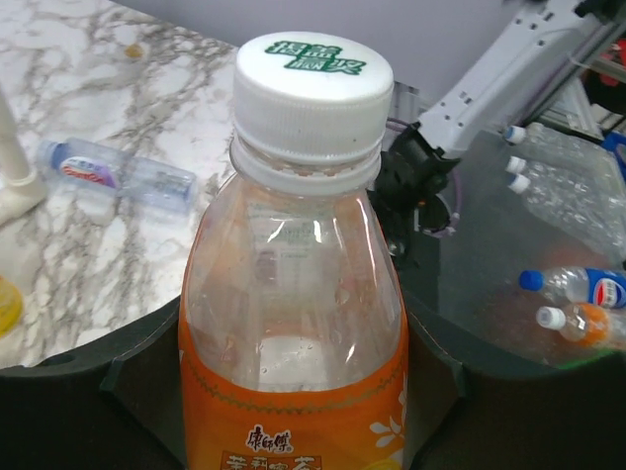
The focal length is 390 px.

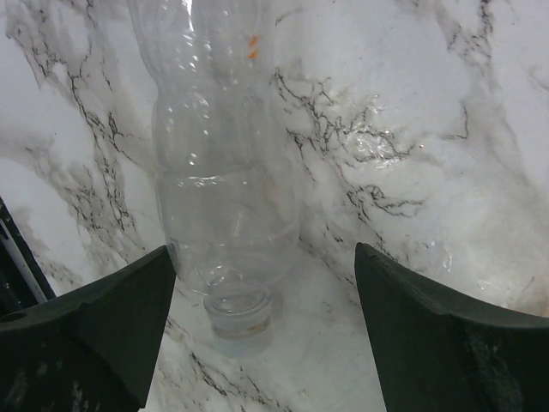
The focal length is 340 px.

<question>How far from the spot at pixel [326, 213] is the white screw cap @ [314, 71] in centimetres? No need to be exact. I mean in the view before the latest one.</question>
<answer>About 3 centimeters</answer>
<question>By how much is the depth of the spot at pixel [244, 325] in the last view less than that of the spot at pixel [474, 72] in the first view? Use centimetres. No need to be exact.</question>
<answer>26 centimeters</answer>
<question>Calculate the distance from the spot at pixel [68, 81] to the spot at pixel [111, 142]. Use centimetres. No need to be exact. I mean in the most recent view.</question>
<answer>About 5 centimeters</answer>
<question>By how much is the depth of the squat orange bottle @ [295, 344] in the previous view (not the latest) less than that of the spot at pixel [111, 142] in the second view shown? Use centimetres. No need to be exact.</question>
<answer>12 centimeters</answer>
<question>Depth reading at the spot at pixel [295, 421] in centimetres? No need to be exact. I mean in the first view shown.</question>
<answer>About 8 centimeters</answer>
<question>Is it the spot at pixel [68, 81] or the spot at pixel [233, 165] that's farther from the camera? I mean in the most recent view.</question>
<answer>The spot at pixel [68, 81]</answer>
